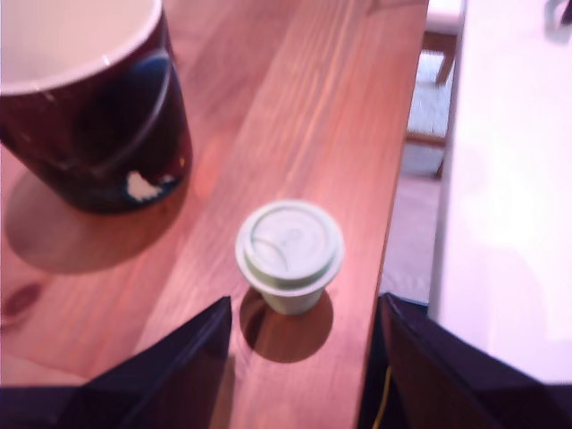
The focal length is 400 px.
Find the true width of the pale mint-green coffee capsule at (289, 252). ~3.6 cm
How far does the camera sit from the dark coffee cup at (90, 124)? ~13.8 cm
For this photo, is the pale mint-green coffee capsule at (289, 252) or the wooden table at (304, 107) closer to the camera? the pale mint-green coffee capsule
